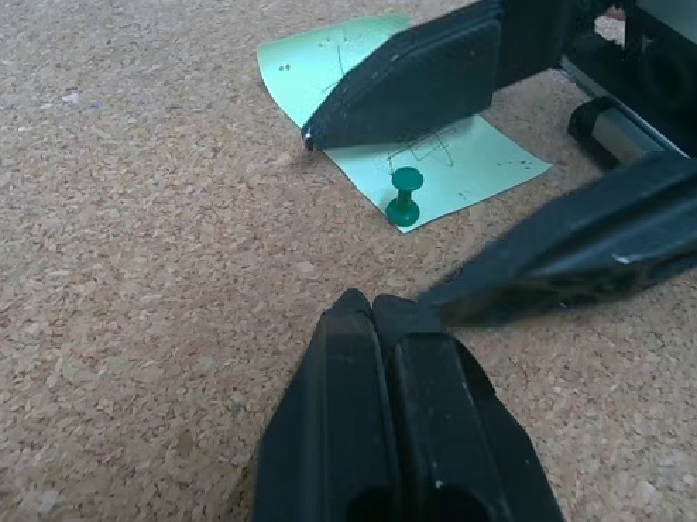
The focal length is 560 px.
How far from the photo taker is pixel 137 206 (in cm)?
12.0

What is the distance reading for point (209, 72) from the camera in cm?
16.0

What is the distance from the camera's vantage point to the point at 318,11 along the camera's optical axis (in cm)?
19.5

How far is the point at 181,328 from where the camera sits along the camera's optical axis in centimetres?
10.1

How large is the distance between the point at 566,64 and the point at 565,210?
64mm

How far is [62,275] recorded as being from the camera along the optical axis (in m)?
0.11

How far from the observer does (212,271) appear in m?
0.11

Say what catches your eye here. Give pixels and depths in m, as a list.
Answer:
- note [440, 151]: 0.147 m
- green pin [404, 193]: 0.121 m

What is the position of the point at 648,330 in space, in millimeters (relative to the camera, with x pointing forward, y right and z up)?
(116, 62, -14)

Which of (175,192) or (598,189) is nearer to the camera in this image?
(598,189)

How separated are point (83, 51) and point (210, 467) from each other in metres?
0.13

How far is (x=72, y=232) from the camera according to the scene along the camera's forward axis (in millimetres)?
113

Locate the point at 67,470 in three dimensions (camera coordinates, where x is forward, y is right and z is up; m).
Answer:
(0.082, -0.043, -0.032)

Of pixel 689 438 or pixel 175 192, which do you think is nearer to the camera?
pixel 689 438

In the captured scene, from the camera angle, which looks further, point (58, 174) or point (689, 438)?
point (58, 174)

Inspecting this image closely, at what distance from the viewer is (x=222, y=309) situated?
10.5cm

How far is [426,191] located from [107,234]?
0.240ft

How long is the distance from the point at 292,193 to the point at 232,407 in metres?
0.06
